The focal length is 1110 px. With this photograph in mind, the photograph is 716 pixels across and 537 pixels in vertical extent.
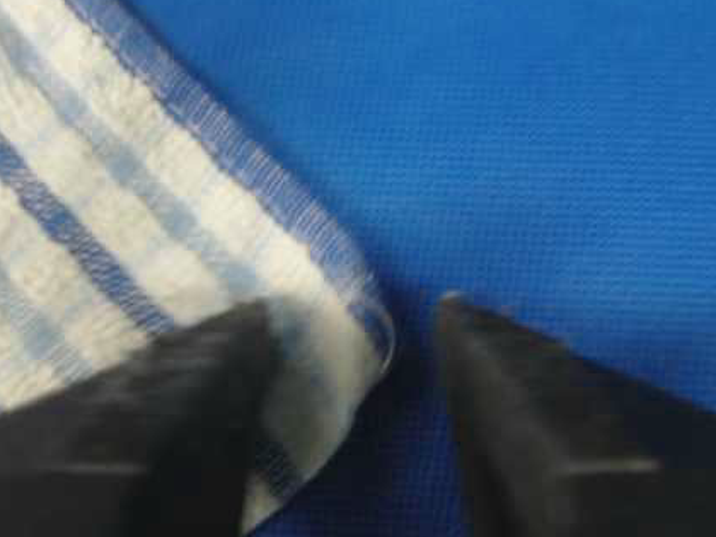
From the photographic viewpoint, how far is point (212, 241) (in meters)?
0.163

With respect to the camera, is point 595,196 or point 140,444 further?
point 595,196

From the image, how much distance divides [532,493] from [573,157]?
6.9 centimetres

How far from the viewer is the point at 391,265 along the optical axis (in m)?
0.161

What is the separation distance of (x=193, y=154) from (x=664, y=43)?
2.87 inches

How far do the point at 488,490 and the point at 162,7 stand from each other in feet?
0.301

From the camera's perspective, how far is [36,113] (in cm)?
17.0

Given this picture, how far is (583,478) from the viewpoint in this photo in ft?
0.314

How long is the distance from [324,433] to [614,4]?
0.078 m

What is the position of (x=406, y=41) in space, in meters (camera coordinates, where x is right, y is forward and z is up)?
(0.007, 0.169, 0.034)

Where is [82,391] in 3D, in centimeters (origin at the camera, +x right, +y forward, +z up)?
(-2.9, 11.4, -1.3)

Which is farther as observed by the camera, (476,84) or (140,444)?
(476,84)

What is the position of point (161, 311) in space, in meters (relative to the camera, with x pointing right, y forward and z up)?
(-0.029, 0.161, -0.006)

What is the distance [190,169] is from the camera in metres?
0.166

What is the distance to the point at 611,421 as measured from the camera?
0.102 metres

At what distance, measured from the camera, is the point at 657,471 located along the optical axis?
8.9cm

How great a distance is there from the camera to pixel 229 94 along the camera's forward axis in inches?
6.63

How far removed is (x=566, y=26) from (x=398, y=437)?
0.067 meters

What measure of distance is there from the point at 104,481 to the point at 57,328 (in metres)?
0.072

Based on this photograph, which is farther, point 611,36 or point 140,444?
point 611,36

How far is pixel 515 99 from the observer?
0.546ft
